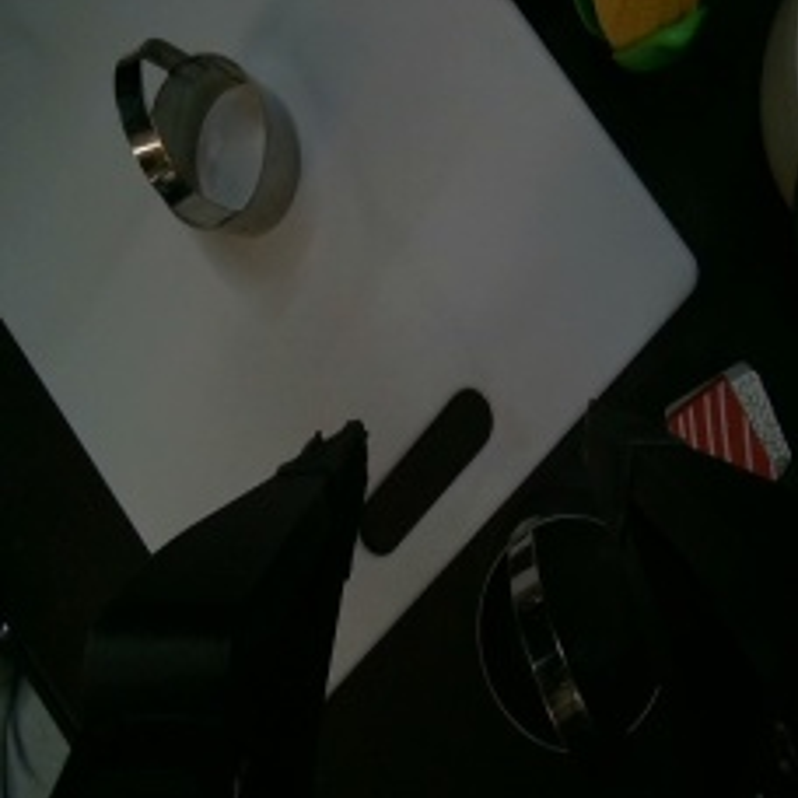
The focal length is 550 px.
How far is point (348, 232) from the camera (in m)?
0.269
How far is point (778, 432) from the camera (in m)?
0.225
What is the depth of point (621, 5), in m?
0.196
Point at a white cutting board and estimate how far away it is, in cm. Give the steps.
Location: (460, 218)
Opposite edges: (55, 390), (537, 42)
Span in pixels = √((537 − 55)² + (390 − 42)²) = 594 px
True span ≈ 29.4 cm
Depth = focal length × true span ÷ span in pixels = 550 × 29.4 ÷ 594 = 27.2 cm
